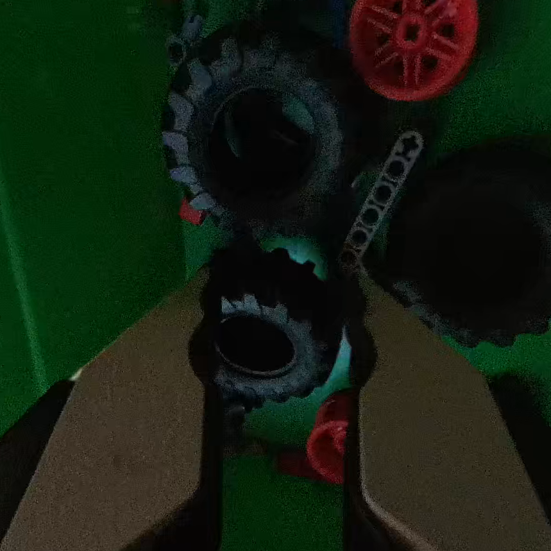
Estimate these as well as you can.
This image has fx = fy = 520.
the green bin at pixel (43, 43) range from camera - 5 inches.
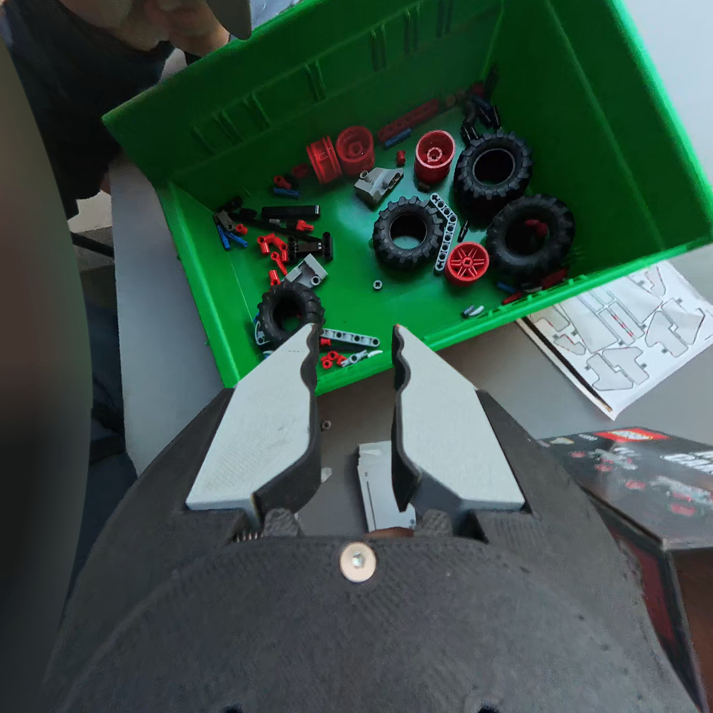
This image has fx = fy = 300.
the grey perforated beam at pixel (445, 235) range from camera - 10 inches.
